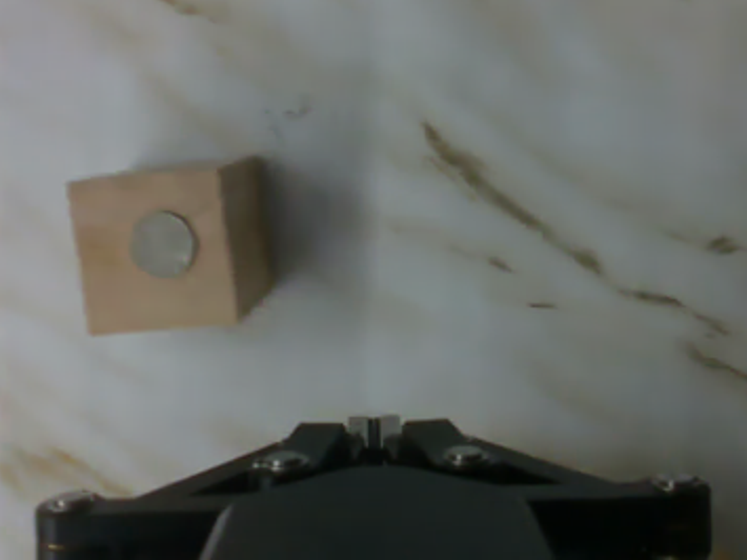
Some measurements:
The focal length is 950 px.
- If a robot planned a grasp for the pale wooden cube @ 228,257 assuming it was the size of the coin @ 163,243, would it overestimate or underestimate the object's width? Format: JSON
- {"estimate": "underestimate"}
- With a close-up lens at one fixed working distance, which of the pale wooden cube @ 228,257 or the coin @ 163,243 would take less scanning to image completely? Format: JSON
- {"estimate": "the coin"}
